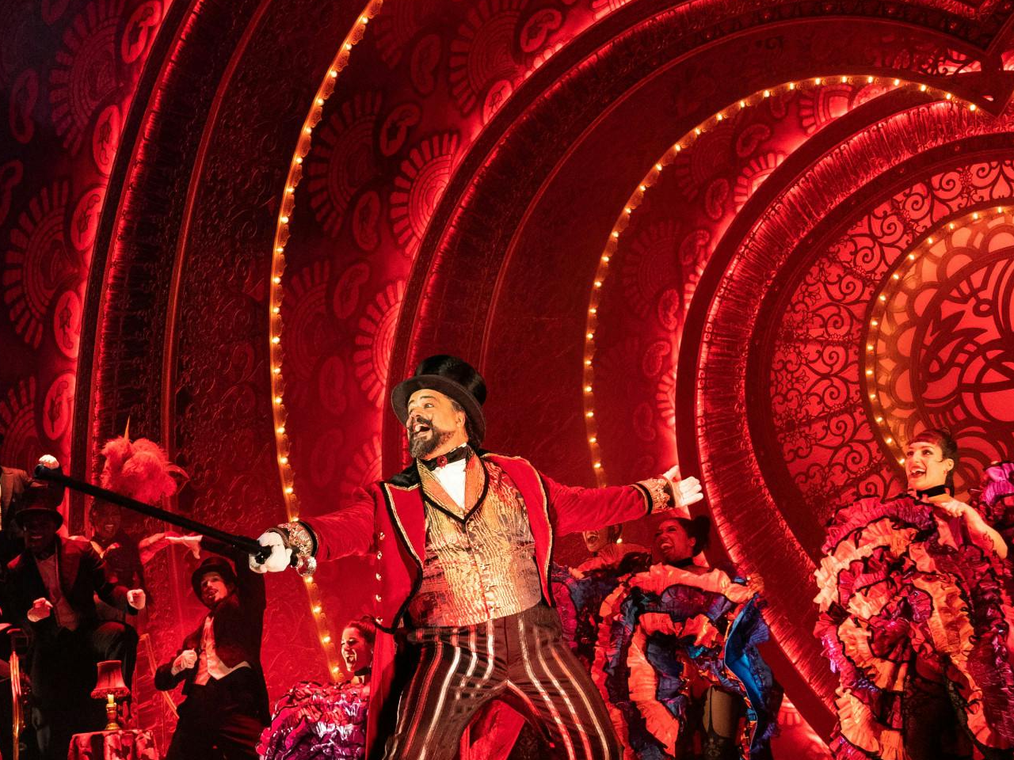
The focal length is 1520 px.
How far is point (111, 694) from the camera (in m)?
7.13
